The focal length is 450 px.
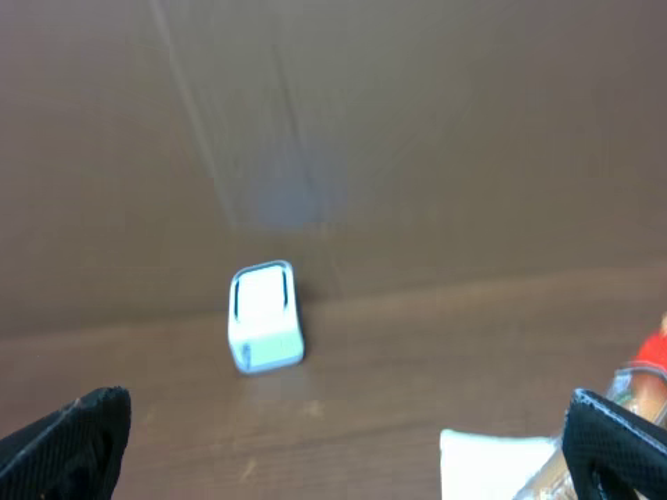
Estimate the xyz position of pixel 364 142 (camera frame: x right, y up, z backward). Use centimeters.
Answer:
(4.2, 14.3, -59.5)

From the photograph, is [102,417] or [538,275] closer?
[102,417]

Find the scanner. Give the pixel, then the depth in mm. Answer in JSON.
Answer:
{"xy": [267, 318], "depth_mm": 573}

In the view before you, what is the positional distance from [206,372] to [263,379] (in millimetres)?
95

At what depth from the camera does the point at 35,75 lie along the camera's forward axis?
0.65 m

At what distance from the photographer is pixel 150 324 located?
0.79 meters

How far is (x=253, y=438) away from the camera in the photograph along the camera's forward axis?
480mm

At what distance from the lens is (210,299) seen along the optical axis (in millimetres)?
759

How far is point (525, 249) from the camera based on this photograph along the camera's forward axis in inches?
24.17

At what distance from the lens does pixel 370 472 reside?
0.40 m

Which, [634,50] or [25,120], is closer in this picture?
[634,50]

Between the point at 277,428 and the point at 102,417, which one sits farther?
the point at 277,428

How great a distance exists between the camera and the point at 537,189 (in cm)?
57.7

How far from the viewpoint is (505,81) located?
0.53m

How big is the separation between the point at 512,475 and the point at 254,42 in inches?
21.38

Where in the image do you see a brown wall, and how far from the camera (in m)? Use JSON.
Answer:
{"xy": [388, 139], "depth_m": 0.587}

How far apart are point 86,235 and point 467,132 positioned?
624mm

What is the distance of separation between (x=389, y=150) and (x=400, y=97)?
0.224ft

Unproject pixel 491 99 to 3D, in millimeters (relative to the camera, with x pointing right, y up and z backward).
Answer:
(192, 183, -541)
